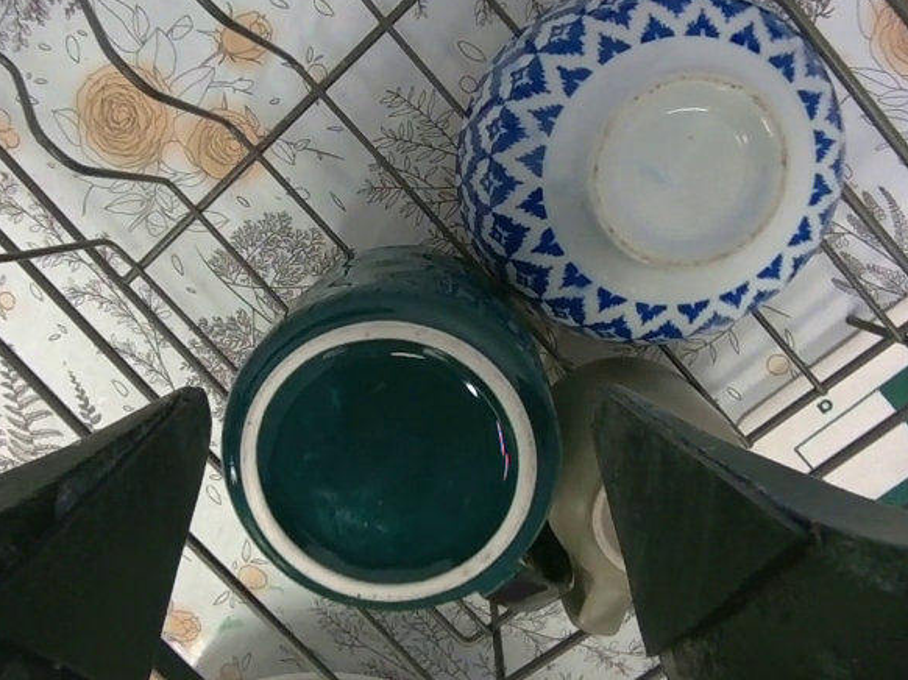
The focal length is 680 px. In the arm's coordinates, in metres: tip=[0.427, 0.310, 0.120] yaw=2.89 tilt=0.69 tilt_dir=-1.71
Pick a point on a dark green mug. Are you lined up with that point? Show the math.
Dark green mug: pixel (389, 429)
Spot straight below the gripper: (401, 387)
Gap right in the picture ≈ -0.003 m
Gap up in the picture ≈ -0.011 m
Picture right, in the arm's axes = (cos(yaw), sin(yaw)) = (cos(2.89), sin(2.89)) = (-0.969, 0.249)
Picture up, in the arm's axes = (-sin(yaw), cos(yaw)) = (-0.249, -0.969)
Move = gap right × picture right + gap up × picture up = -0.003 × (-0.969, 0.249) + (-0.011) × (-0.249, -0.969) = (0.006, 0.010) m
Goal = tip + move = (0.427, 0.310) + (0.006, 0.010) = (0.433, 0.320) m
Distance to move = √(0.006² + 0.010²) = 0.012 m
Lined up (within 0.02 m)? 0.012 < 0.02, so yes
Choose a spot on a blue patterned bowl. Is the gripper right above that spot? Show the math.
Blue patterned bowl: pixel (651, 156)
Spot straight below the gripper: (401, 387)
Gap right in the picture ≈ 0.059 m
Gap up in the picture ≈ 0.052 m
Picture right, in the arm's axes = (cos(yaw), sin(yaw)) = (cos(2.89), sin(2.89)) = (-0.969, 0.249)
Picture up, in the arm's axes = (-sin(yaw), cos(yaw)) = (-0.249, -0.969)
Move = gap right × picture right + gap up × picture up = 0.059 × (-0.969, 0.249) + 0.052 × (-0.249, -0.969) = (-0.070, -0.036) m
Goal = tip + move = (0.427, 0.310) + (-0.070, -0.036) = (0.357, 0.274) m
Distance to move = √((-0.070)² + (-0.036)²) = 0.079 m
Lined up (within 0.02 m)? 0.079 ≥ 0.02, so no
